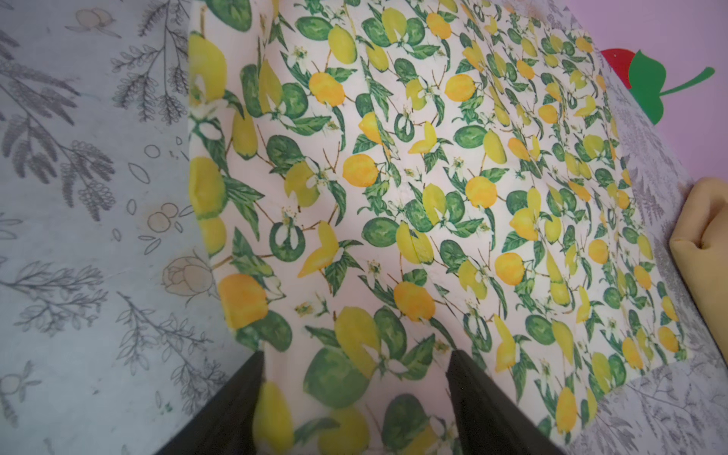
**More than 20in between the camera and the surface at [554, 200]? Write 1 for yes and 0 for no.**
0

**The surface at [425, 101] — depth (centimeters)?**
About 17.8cm

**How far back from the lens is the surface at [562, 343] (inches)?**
About 7.0in

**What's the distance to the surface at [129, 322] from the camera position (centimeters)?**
About 10.2cm

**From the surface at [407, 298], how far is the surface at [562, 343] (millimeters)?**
About 131mm

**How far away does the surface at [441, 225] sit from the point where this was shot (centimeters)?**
About 16.5cm

